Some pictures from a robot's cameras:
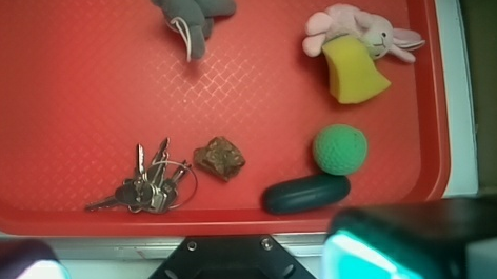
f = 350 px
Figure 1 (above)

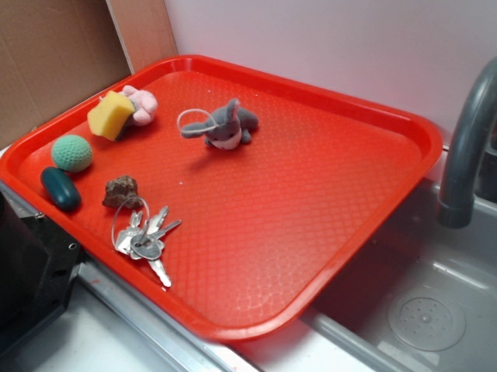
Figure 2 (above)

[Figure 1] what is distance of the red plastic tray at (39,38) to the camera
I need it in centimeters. Estimated at 31.2 centimetres.
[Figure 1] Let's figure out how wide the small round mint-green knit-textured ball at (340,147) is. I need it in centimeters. About 4.2 centimetres.
